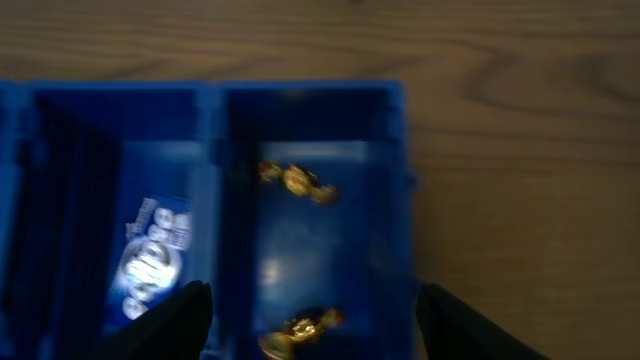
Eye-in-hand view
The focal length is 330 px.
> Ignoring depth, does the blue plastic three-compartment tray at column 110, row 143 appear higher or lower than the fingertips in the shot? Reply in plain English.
In the shot, the blue plastic three-compartment tray at column 110, row 143 appears higher than the fingertips.
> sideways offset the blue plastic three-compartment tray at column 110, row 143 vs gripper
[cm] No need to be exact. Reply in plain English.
Centering the tool tip on the blue plastic three-compartment tray at column 110, row 143 calls for a sideways translation of 15 centimetres left.
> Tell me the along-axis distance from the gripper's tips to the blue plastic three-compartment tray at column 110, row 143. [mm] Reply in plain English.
Ignoring sideways offset, the blue plastic three-compartment tray at column 110, row 143 is ahead of the fingertips along the approach axis by 143 millimetres.
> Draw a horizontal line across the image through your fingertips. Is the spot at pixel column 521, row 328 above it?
No.
